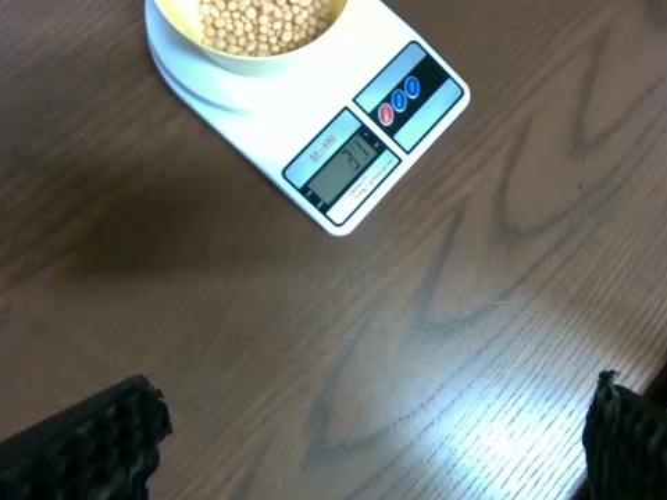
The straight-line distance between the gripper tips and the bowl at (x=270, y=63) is 9.0 inches.
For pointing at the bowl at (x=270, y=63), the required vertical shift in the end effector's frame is up.
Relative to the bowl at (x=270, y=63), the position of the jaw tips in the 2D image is lower.
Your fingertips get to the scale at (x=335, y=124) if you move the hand 1.2 inches to the left, 0.5 inches up and 9.9 inches forward.
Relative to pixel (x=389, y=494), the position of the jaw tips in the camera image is higher.
